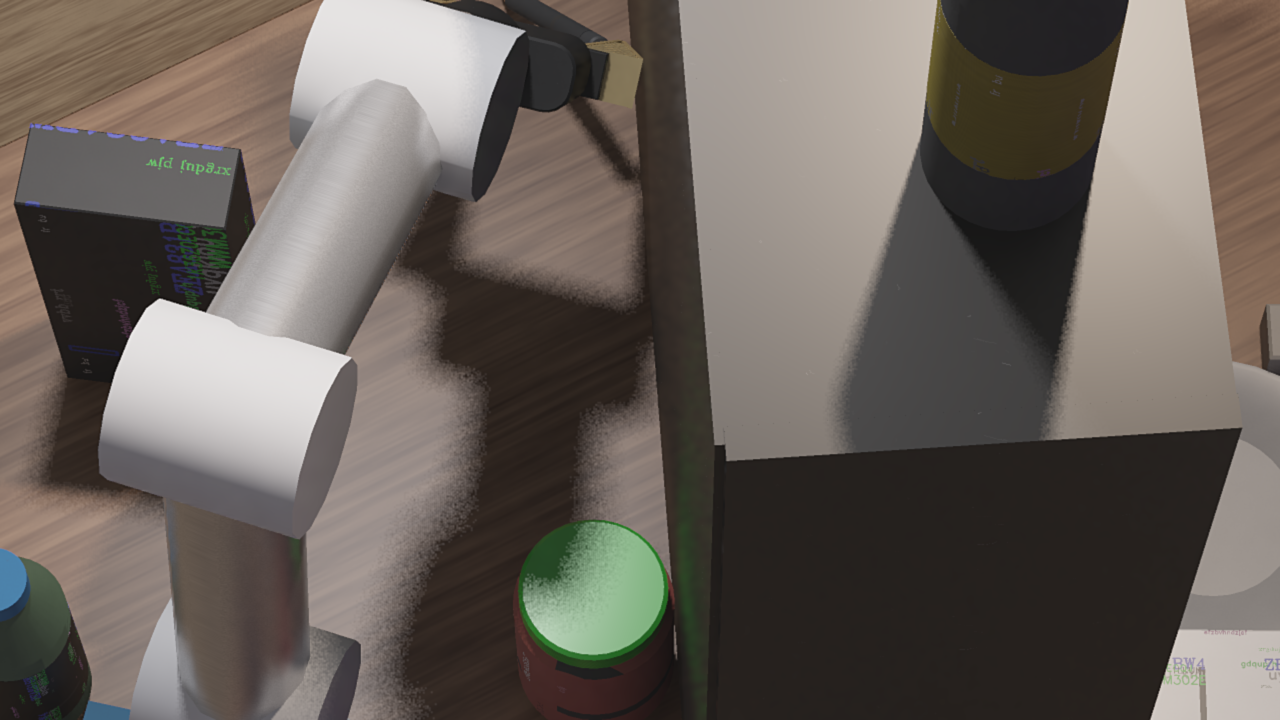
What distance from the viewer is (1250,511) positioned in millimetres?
2114

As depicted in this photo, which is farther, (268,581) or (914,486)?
(268,581)

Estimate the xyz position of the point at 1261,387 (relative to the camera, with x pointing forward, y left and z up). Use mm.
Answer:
(2128, -296, -13)

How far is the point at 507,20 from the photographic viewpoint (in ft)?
6.389

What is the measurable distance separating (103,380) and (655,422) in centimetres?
26.6

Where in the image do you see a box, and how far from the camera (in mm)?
(125, 233), 1981 mm

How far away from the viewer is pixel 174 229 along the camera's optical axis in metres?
1.969

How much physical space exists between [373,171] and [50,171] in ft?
0.824

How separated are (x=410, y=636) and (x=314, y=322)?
394mm

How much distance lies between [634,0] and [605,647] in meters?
0.319

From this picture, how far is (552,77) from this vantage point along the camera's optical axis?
1.962 meters

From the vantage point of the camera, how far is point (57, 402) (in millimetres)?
2143

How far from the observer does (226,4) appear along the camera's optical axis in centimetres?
321.3

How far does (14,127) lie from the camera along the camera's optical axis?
3174 mm

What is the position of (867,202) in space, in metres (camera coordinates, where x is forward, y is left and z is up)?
(1.511, -0.077, 0.053)

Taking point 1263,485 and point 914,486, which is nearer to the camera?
point 914,486

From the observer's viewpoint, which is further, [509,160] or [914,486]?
[509,160]

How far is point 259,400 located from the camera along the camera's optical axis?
168.8cm
